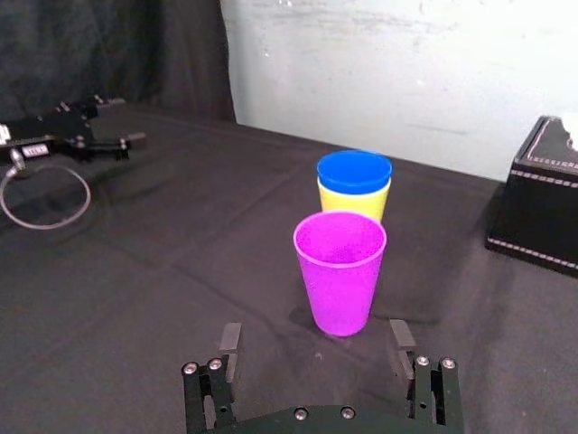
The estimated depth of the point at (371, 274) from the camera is 0.235 m.
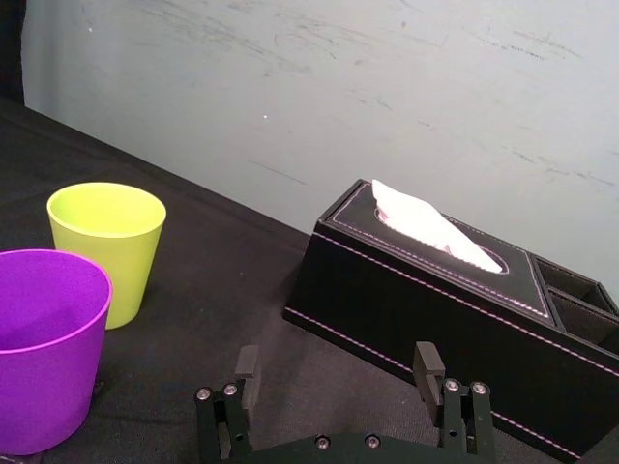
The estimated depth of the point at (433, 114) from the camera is 0.588 m.
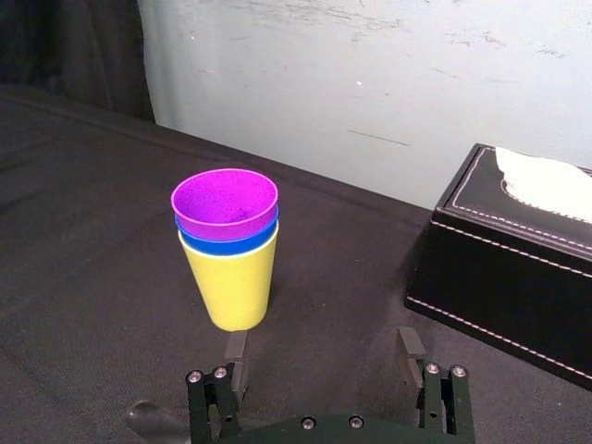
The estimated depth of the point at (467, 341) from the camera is 0.266 m.
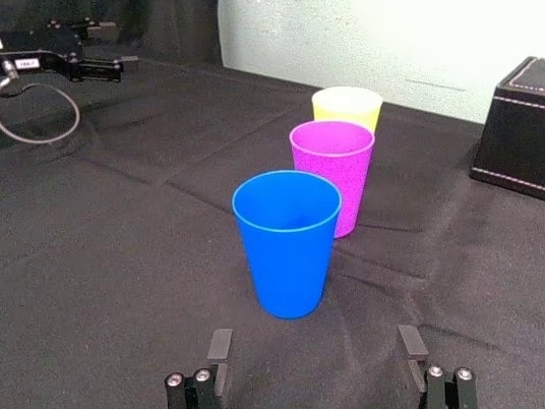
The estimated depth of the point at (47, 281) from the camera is 0.300 m.
